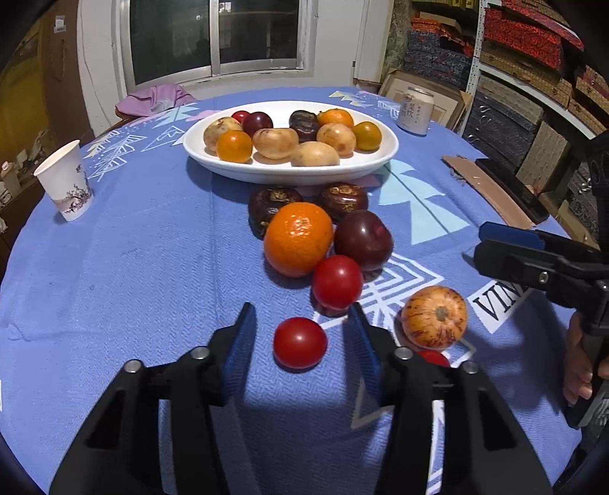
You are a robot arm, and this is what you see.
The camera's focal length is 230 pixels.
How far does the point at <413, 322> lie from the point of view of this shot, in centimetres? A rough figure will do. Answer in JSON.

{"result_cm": 11}

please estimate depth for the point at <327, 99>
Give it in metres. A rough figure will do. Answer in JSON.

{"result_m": 0.48}

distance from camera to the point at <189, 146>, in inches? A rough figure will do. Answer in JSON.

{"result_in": 8}

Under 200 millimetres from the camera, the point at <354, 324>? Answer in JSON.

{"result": true}

